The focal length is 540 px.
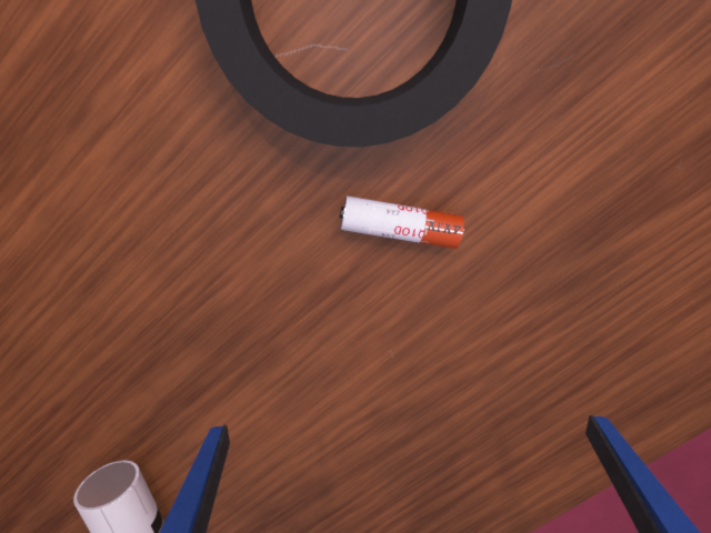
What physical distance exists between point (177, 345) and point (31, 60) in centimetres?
13.6

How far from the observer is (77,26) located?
20.3 centimetres

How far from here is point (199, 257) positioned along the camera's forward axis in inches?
9.55

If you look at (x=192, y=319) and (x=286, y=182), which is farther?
(x=192, y=319)

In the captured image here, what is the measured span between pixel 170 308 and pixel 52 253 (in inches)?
2.23

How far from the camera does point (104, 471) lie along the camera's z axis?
287 millimetres

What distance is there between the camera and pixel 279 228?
237 mm

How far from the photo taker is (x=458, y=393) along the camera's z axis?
27.4 centimetres

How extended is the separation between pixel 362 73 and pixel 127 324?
15.9 centimetres

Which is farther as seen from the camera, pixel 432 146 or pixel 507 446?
pixel 507 446

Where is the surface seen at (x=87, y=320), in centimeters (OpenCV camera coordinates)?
(-12.8, 2.6, 25.6)

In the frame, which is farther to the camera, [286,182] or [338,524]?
[338,524]

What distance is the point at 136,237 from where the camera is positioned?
0.783ft

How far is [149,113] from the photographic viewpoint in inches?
8.52

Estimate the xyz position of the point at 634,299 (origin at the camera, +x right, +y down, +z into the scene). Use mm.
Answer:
(129, 15, 251)

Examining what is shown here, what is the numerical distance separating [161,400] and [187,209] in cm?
10.6

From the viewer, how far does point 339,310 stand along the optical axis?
0.833 feet

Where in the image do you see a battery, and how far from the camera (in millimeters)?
(401,222), 221 millimeters
